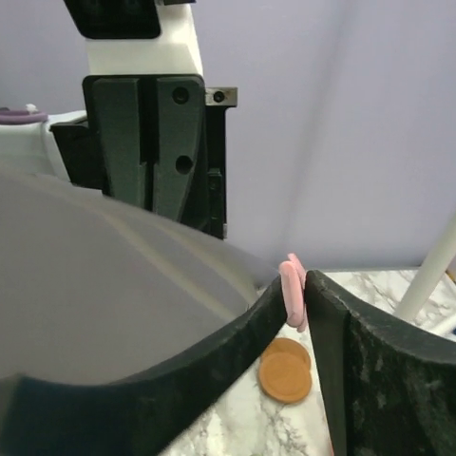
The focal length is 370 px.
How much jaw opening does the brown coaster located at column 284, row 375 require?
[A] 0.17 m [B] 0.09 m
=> B
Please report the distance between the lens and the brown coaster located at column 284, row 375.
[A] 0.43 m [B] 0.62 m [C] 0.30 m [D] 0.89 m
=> B
